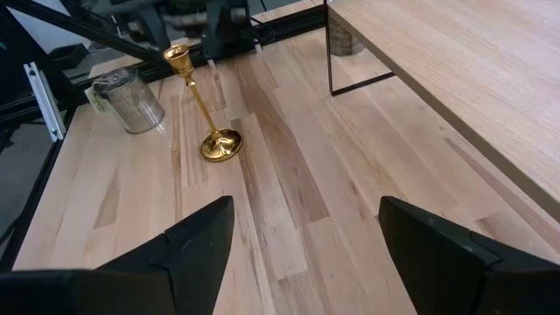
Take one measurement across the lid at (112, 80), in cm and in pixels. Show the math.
Actual span ~ 7.5 cm
Edges: (94, 86), (138, 72)
Span in the image = sqrt((138 - 94)**2 + (86 - 72)**2) = 46 px
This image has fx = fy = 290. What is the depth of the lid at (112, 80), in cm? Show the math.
Depth = focal length * actual span / span in the image = 290 * 7.5 / 46 = 47.3 cm
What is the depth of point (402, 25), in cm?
30.0
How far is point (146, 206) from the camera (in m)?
0.396
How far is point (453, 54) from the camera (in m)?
0.250
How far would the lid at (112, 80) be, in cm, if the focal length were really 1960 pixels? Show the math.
Depth = focal length * actual span / span in the image = 1960 * 7.5 / 46 = 319.6 cm
